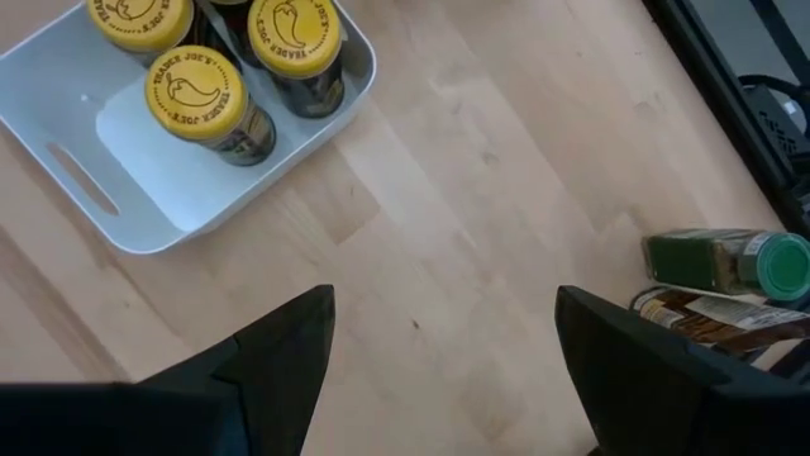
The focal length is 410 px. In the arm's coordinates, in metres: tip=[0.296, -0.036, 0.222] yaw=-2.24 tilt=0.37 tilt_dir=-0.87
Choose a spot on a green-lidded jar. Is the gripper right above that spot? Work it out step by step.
Green-lidded jar: pixel (729, 261)
Going straight down, the gripper lands at: (399, 255)
Gap right in the picture: about 0.227 m
Gap up in the picture: about -0.002 m
Picture right, in the arm's axes = (cos(yaw), sin(yaw)) = (cos(-2.24), sin(-2.24)) = (-0.620, -0.784)
Picture up, in the arm's axes = (-sin(yaw), cos(yaw)) = (0.784, -0.620)
Move = gap right * picture right + gap up * picture up = 0.227 * (-0.620, -0.784) + (-0.002) * (0.784, -0.620) = (-0.142, -0.177) m
New position = tip + move = (0.296, -0.036) + (-0.142, -0.177) = (0.154, -0.213) m
Distance to move = sqrt((-0.142)^2 + (-0.177)^2) = 0.227 m
Lined up (within 0.02 m)? 0.227 >= 0.02, so no
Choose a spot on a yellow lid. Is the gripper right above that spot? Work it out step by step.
Yellow lid: pixel (195, 86)
Going straight down, the gripper lands at: (399, 255)
Gap right in the picture: about -0.112 m
Gap up in the picture: about 0.094 m
Picture right, in the arm's axes = (cos(yaw), sin(yaw)) = (cos(-2.24), sin(-2.24)) = (-0.620, -0.784)
Picture up, in the arm's axes = (-sin(yaw), cos(yaw)) = (0.784, -0.620)
Move = gap right * picture right + gap up * picture up = -0.112 * (-0.620, -0.784) + 0.094 * (0.784, -0.620) = (0.143, 0.030) m
New position = tip + move = (0.296, -0.036) + (0.143, 0.030) = (0.439, -0.006) m
Distance to move = sqrt(0.143^2 + 0.030^2) = 0.146 m
Lined up (within 0.02 m)? 0.146 >= 0.02, so no
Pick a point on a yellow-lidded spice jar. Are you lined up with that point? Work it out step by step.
Yellow-lidded spice jar: pixel (294, 25)
Going straight down, the gripper lands at: (399, 255)
Gap right in the picture: about -0.062 m
Gap up in the picture: about 0.128 m
Picture right, in the arm's axes = (cos(yaw), sin(yaw)) = (cos(-2.24), sin(-2.24)) = (-0.620, -0.784)
Picture up, in the arm's axes = (-sin(yaw), cos(yaw)) = (0.784, -0.620)
Move = gap right * picture right + gap up * picture up = -0.062 * (-0.620, -0.784) + 0.128 * (0.784, -0.620) = (0.139, -0.031) m
New position = tip + move = (0.296, -0.036) + (0.139, -0.031) = (0.435, -0.067) m
Distance to move = sqrt(0.139^2 + (-0.031)^2) = 0.142 m
Lined up (within 0.02 m)? 0.142 >= 0.02, so no
